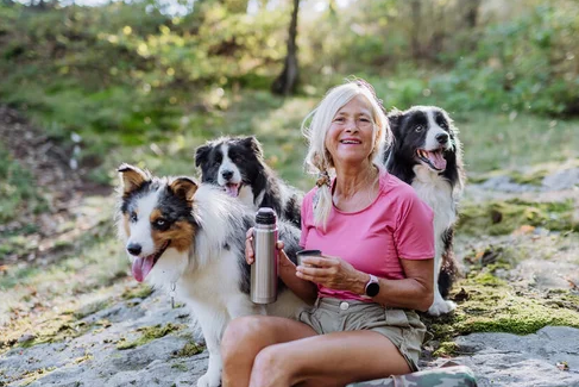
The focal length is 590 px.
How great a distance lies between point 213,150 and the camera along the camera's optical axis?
455 centimetres

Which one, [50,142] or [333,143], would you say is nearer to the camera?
[333,143]

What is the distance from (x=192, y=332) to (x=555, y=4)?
40.6ft

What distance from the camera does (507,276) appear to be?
14.8 feet

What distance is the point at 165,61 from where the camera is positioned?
40.8 ft

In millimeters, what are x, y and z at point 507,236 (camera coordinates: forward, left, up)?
(5524, -2076, -408)

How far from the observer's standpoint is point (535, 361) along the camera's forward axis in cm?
306

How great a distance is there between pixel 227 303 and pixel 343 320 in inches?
29.0

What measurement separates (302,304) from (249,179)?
59.2 inches

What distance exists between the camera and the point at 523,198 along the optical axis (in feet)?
21.1

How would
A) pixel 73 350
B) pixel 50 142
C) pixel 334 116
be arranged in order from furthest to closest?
pixel 50 142 > pixel 73 350 > pixel 334 116

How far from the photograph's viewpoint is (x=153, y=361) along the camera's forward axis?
3.83m

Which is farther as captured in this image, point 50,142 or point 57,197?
point 50,142

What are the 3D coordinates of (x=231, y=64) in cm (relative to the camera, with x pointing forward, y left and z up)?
(1427, 141, 311)

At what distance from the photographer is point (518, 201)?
20.6 feet

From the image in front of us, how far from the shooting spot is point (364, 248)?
108 inches

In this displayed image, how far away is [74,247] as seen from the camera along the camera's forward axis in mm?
7317

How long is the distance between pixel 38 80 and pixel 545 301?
41.4 feet

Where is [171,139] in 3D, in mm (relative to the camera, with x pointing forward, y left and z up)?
(11437, 2278, 1037)

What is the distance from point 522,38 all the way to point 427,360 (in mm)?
12608

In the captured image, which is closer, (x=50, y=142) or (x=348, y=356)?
(x=348, y=356)

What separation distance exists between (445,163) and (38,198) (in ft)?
22.7

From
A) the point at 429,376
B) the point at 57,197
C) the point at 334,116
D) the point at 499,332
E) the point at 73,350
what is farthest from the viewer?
the point at 57,197
